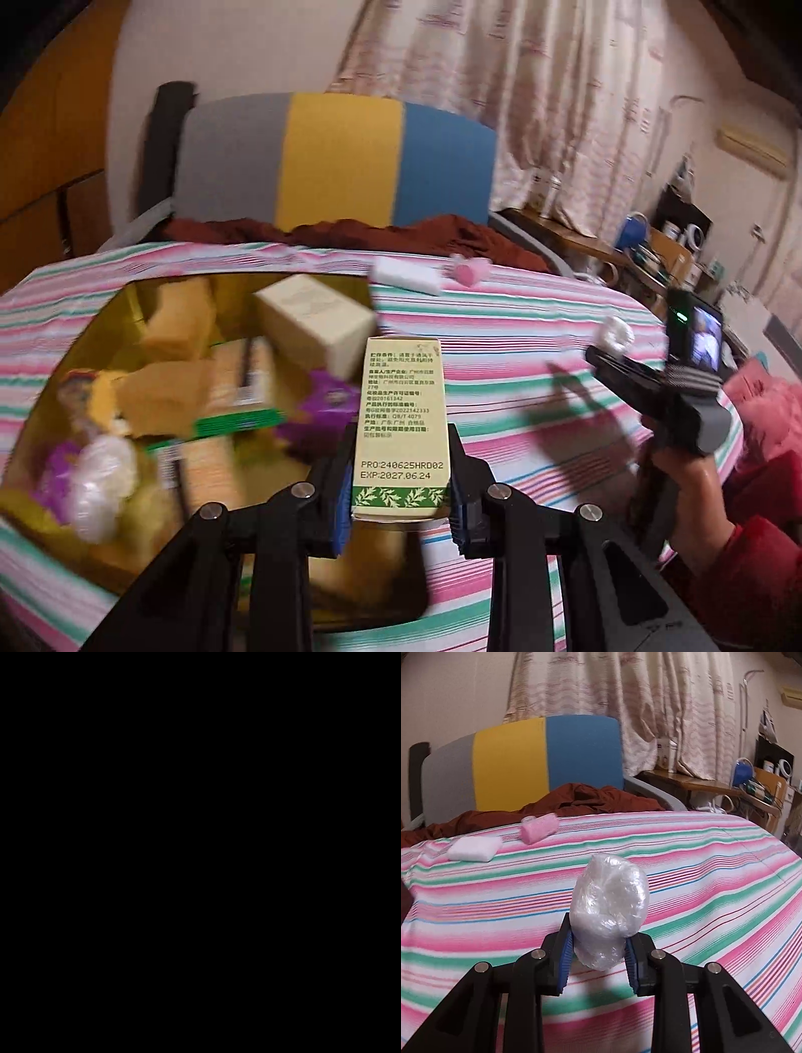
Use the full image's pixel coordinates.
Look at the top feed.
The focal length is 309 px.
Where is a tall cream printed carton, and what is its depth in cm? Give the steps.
Location: (401, 426)
Edge pixels: (357, 425), (448, 433)
Apparent size = √((448 − 357)² + (433 − 425)²) = 91 px
True size ≈ 3.0 cm
Distance = focal length × true size ÷ apparent size = 309 × 3.0 ÷ 91 = 10.2 cm
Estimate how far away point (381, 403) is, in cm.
10.3
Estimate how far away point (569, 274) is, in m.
0.745
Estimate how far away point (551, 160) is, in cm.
106.5
